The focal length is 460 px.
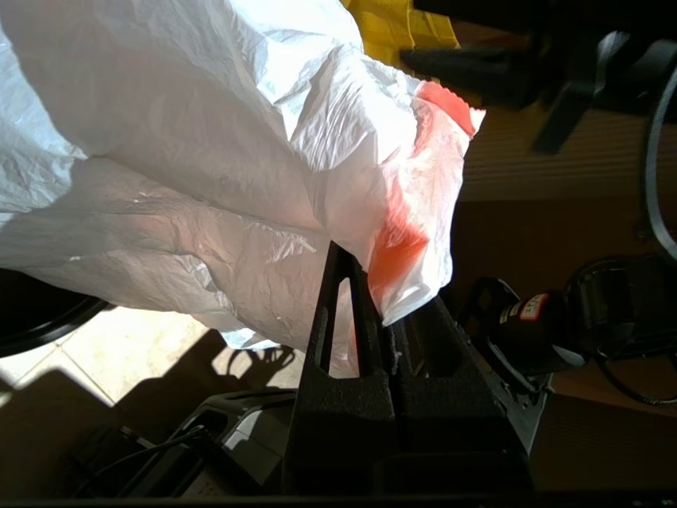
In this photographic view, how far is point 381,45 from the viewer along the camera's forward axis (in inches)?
20.75

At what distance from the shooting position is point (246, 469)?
0.52 meters

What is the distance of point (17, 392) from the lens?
568mm

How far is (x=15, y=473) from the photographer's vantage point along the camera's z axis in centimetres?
56.4

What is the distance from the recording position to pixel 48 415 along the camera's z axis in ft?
1.96

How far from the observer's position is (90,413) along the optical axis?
25.07 inches

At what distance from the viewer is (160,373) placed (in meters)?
0.72

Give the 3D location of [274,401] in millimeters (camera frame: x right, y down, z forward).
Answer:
(-83, 189, 585)

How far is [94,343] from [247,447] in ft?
0.94

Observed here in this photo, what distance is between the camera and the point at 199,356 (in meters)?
0.78

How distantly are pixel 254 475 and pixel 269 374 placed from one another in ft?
1.25

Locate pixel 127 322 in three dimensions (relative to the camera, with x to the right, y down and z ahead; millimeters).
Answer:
(-320, 104, 685)

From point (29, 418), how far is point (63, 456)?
7.3 cm

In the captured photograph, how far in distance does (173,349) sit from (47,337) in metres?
0.41

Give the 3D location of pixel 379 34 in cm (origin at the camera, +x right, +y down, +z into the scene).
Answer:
(4.5, -24.9, 52.7)

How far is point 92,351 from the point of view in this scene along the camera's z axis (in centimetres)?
64.4
